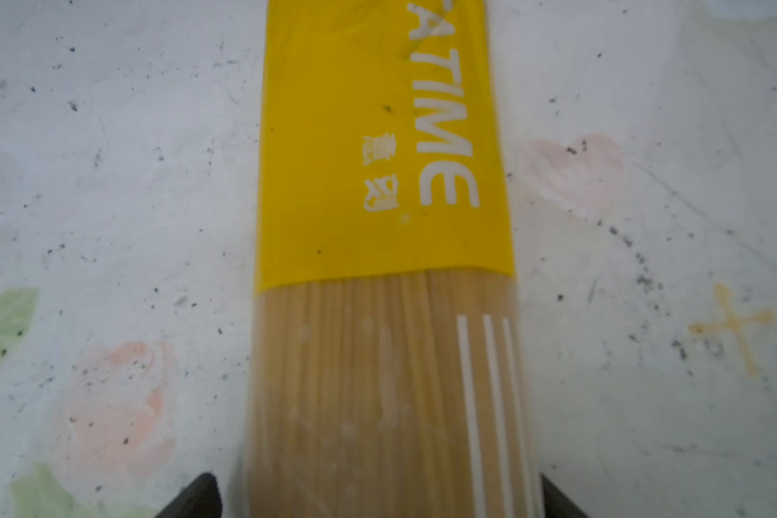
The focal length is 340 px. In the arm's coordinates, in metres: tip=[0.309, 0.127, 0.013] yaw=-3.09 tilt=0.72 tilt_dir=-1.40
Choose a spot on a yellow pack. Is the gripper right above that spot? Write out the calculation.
Yellow pack: pixel (382, 187)
Where the gripper would land: (366, 485)
Gap right in the picture ≈ 0.008 m
Gap up in the picture ≈ 0.074 m
Picture right, in the arm's axes = (cos(yaw), sin(yaw)) = (cos(-3.09), sin(-3.09)) = (-0.999, -0.052)
Picture up, in the arm's axes = (-sin(yaw), cos(yaw)) = (0.052, -0.999)
Move = gap right × picture right + gap up × picture up = 0.008 × (-0.999, -0.052) + 0.074 × (0.052, -0.999) = (-0.004, -0.074) m
Goal = tip + move = (0.309, 0.127) + (-0.004, -0.074) = (0.305, 0.053) m
Length of the move = √((-0.004)² + (-0.074)²) = 0.074 m
Lined up (within 0.02 m)? 0.074 ≥ 0.02, so no
